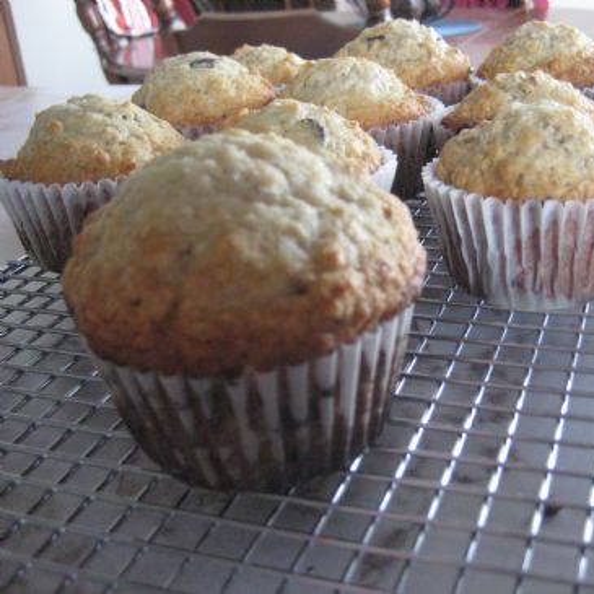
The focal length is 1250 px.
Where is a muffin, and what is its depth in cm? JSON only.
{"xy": [246, 310], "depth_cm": 24.3}
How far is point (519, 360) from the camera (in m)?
0.291
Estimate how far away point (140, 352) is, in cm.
24.7
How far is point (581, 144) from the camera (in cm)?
30.3
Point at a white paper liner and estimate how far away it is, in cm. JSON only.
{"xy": [264, 412], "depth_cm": 25.1}
